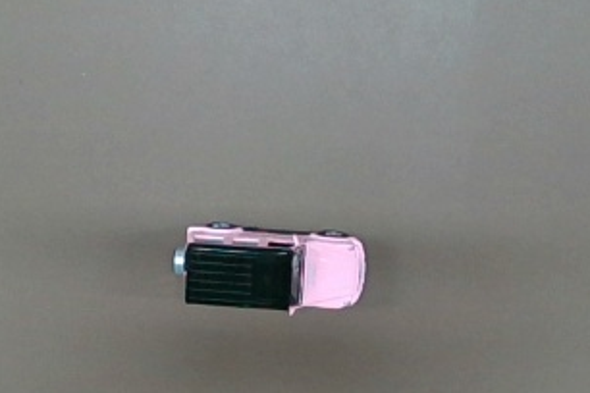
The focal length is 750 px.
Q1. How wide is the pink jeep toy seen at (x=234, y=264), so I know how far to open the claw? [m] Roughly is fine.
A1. 0.05 m

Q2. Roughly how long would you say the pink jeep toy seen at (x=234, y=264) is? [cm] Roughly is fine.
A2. 13 cm

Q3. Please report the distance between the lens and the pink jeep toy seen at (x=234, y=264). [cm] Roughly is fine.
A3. 49 cm

